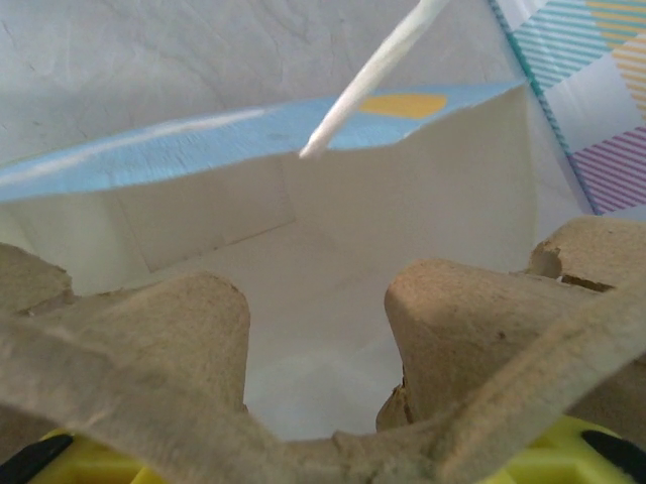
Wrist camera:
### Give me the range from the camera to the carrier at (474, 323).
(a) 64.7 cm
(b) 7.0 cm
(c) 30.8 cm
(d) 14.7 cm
(b)

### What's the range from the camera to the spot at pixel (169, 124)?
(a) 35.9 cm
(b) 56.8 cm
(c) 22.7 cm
(a)

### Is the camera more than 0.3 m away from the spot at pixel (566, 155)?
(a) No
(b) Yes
(b)

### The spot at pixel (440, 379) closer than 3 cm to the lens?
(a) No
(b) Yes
(a)

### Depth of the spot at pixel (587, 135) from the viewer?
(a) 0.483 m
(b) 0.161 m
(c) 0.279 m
(a)

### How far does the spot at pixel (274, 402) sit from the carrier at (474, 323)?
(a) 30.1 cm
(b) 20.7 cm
(a)

